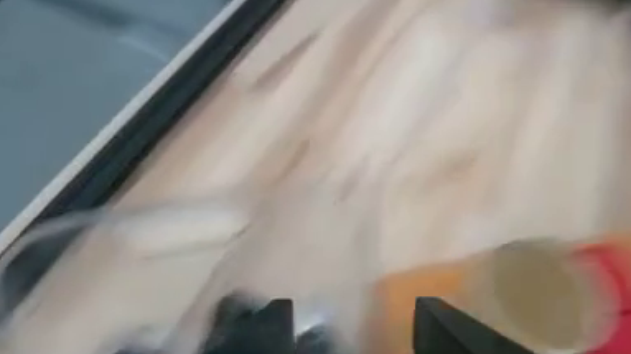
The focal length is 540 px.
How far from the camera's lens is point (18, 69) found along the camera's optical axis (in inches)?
66.95

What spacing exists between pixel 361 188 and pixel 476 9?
264 mm

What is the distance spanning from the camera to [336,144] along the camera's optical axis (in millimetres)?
427

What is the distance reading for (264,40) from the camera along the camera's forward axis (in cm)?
49.9

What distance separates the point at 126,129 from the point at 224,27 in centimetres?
14.1

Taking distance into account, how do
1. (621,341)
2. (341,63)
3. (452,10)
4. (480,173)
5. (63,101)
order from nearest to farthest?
(621,341)
(480,173)
(341,63)
(452,10)
(63,101)

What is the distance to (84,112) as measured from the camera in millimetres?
1601

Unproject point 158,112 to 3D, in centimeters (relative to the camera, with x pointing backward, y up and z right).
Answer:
(-42.3, 5.0, -12.3)

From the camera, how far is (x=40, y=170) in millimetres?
1459

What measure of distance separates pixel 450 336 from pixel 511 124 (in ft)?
1.321

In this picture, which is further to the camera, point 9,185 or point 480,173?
point 9,185

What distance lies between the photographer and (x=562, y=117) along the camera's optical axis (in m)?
0.462

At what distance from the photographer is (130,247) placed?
356 mm

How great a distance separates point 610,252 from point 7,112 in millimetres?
1703

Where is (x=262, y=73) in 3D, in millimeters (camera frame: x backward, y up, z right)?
(-472, 89, -46)

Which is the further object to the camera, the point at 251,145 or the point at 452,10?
the point at 452,10

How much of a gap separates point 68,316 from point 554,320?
276 millimetres

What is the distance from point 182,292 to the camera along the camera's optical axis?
1.112 ft

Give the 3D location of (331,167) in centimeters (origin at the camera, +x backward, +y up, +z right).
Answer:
(-41.2, 0.7, 1.2)

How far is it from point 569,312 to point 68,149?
1525mm

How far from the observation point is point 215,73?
1.519ft

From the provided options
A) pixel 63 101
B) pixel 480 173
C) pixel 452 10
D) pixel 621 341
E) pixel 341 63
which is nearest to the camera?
pixel 621 341
